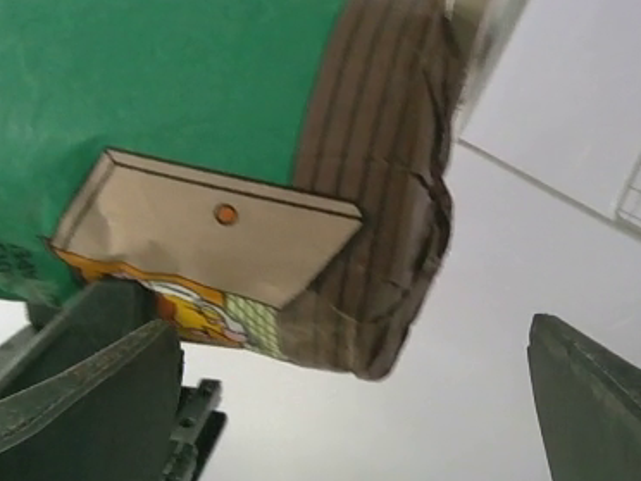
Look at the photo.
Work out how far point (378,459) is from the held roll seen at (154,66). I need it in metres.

Close to 0.594 m.

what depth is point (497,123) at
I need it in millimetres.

Around 537 mm.

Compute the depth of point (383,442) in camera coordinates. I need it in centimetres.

Roughly 67.2 cm from the viewpoint.

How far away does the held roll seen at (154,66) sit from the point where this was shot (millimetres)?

It's roughly 156 mm from the lens.

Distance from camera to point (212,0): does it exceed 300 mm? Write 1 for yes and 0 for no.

0

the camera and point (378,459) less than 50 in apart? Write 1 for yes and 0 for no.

1

